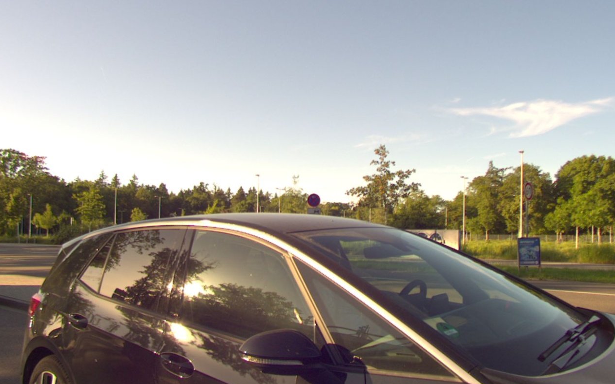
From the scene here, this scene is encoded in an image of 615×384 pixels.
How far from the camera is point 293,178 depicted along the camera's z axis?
56181 mm

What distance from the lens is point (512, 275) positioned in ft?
8.84

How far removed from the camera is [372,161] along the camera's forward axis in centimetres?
2991

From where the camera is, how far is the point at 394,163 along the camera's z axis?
2992cm

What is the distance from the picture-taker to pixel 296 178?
56.3 metres

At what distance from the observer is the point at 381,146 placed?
29.5 meters

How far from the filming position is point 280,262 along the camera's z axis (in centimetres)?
304

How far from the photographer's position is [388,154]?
29.1 m
